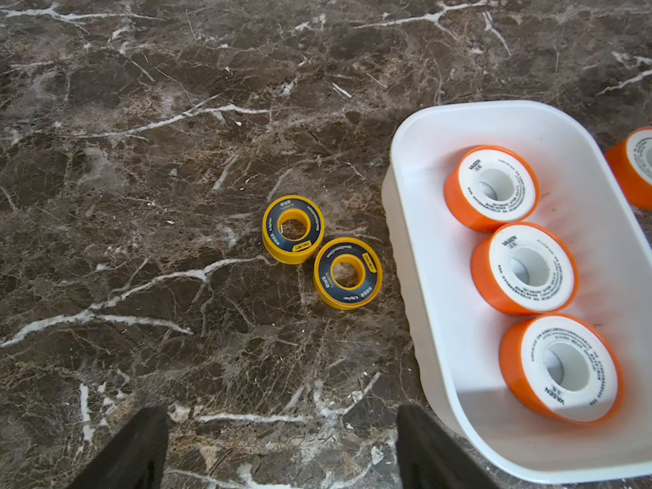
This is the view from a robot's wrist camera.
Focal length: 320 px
Shove the orange sealing tape spool @ (490,185) toward the plain yellow plastic tape spool @ (290,251): does it go right or left in this picture? left
To move the orange sealing tape spool @ (490,185) closer to the middle of the picture, which way would it have to go, right or left? left
